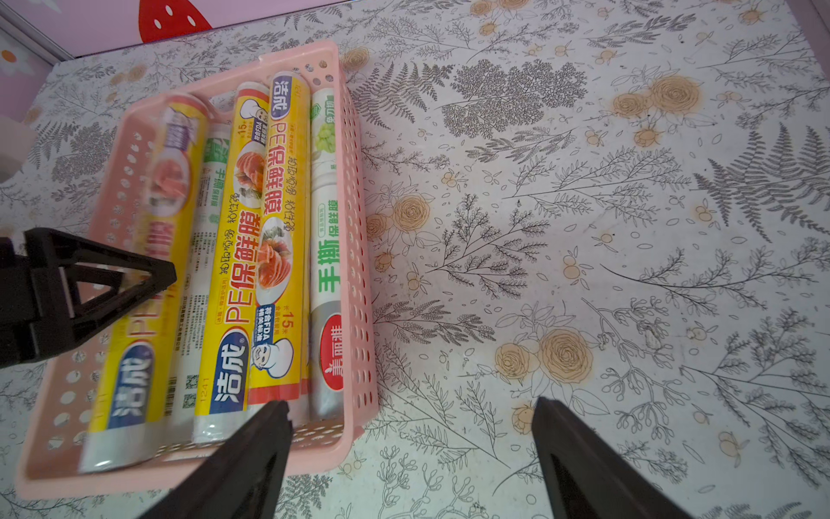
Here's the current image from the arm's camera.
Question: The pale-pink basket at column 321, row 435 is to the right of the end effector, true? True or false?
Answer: False.

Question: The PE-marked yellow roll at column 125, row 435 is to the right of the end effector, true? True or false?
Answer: False.

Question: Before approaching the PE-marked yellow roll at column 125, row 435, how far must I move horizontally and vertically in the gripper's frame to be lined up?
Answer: Left by 20.4 cm; down by 11.2 cm.

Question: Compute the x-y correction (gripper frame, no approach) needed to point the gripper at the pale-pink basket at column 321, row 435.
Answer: Left by 6.0 cm; down by 9.8 cm.

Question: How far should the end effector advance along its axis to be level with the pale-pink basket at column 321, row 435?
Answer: 6.0 cm.

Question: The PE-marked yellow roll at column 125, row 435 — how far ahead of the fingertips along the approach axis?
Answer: 6.8 cm.

